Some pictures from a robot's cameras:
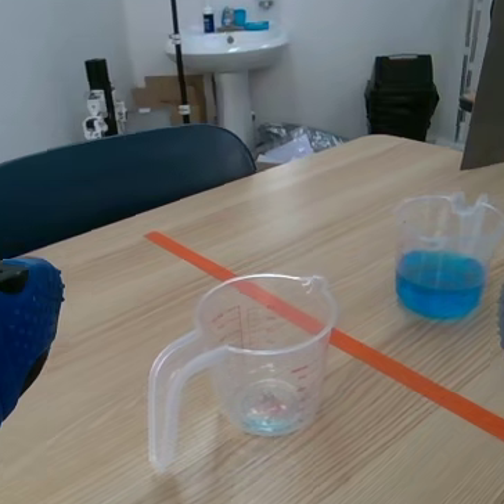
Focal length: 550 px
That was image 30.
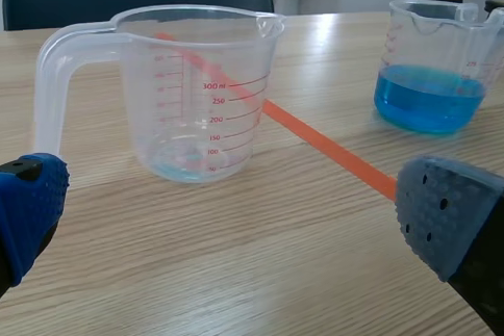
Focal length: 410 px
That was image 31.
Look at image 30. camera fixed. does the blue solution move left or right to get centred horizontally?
left
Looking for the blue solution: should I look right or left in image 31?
right
